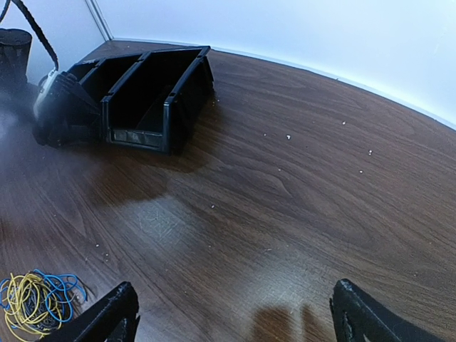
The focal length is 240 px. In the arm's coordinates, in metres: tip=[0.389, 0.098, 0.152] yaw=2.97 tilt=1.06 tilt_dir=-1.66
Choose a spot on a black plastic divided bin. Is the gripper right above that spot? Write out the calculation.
Black plastic divided bin: at (151, 94)
Spot straight below the gripper: (257, 312)
Error right in the image ~ -0.160 m
Error up in the image ~ 0.335 m
Image right, in the arm's axes = (cos(yaw), sin(yaw)) = (cos(2.97), sin(2.97)) = (-0.985, 0.171)
Image up, in the arm's axes = (-sin(yaw), cos(yaw)) = (-0.171, -0.985)
Move = error right * image right + error up * image up = -0.160 * (-0.985, 0.171) + 0.335 * (-0.171, -0.985) = (0.100, -0.357) m
Goal = tip + move = (0.389, 0.098) + (0.100, -0.357) = (0.489, -0.259) m
Distance to move = sqrt(0.100**2 + (-0.357)**2) = 0.371 m
Lined up (within 0.02 m)? 0.371 >= 0.02, so no
